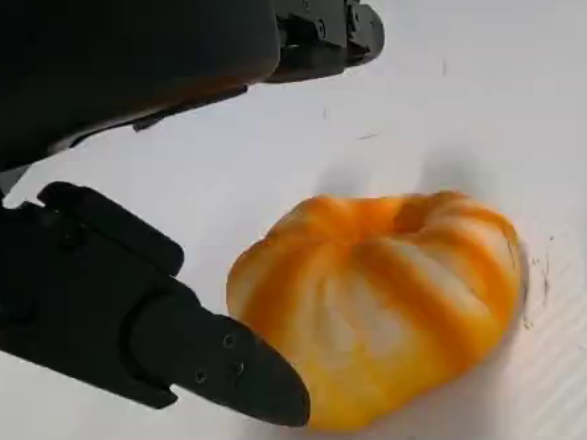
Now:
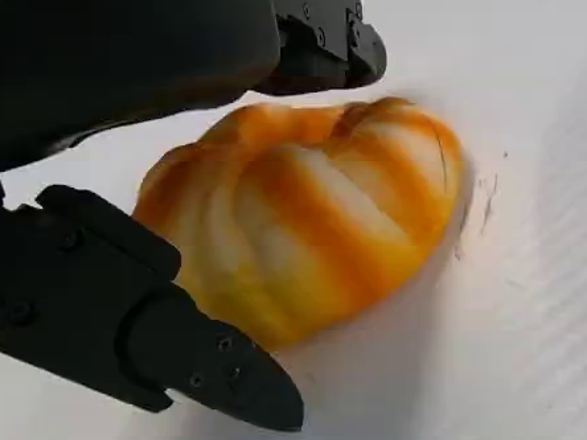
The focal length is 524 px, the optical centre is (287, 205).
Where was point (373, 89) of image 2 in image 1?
[417, 178]
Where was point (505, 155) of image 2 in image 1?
[552, 238]
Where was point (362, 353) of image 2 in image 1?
[456, 415]
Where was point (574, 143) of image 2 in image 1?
out of view
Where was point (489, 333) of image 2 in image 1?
[569, 392]
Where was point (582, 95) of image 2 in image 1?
out of view
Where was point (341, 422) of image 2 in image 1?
out of view
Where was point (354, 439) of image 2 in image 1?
out of view
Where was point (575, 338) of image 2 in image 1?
out of view
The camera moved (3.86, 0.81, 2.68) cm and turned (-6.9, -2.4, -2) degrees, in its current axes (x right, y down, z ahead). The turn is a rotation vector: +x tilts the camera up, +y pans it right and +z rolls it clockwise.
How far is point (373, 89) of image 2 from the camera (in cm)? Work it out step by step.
Same point in image 1: (417, 178)
Lens distortion: small
With the camera's turn undone = (417, 178) rotated by (6.9, 2.4, 2) degrees = (444, 118)
Shift in x = 444 - 373 = 71 px
Pixels from centre = 444 - 287 = 157 px
Depth = (focal length * move right - pixels from centre * move ahead) / shift = (524 * 3.86 - 157 * 2.68) / 71 = (2022.64 - 420.76) / 71 = 1601.88 / 71 = 22.6 cm
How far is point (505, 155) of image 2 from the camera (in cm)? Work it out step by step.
Same point in image 1: (552, 238)
Lens distortion: small
With the camera's turn undone = (552, 238) rotated by (6.9, 2.4, 2) degrees = (580, 185)
Shift in x = 580 - 505 = 75 px
Pixels from centre = 580 - 287 = 293 px
Depth = (focal length * move right - pixels from centre * move ahead) / shift = (524 * 3.86 - 293 * 2.68) / 75 = (2022.64 - 785.24) / 75 = 1237.4 / 75 = 16.5 cm
